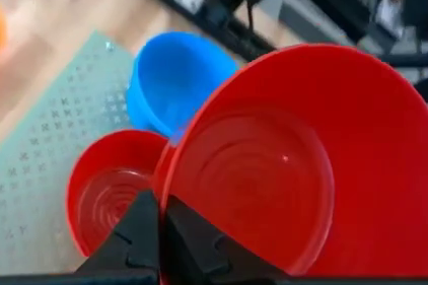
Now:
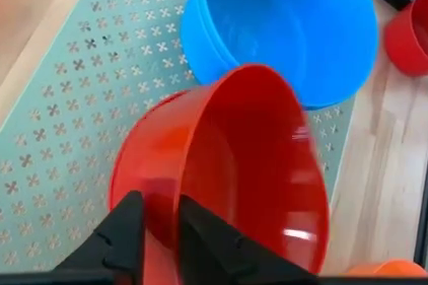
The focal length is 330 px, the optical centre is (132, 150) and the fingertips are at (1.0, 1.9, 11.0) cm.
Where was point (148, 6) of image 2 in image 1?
[106, 81]
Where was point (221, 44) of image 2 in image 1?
[149, 109]
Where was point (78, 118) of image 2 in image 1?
[49, 155]
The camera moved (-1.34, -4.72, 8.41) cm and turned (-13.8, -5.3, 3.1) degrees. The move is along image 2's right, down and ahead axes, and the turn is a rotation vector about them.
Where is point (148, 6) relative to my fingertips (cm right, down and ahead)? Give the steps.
Match in image 1: (106, 81)
Lens distortion: small, but the shift is too small to rely on once the turn is undone
Depth ≈ 21.7 cm
Right of the camera = (x - centre x) * depth / focal length = (148 - 132) * 21.7 / 330 = 1.1 cm
Down from the camera = (y - centre y) * depth / focal length = (6 - 150) * 21.7 / 330 = -9.5 cm
From the fingertips = (right, down, depth) - fingertips = (1.1, -9.5, 21.7) - (1.0, 1.9, 11.0) = (0.1, -11.4, 10.7) cm
Is that point where the fingertips would close? no
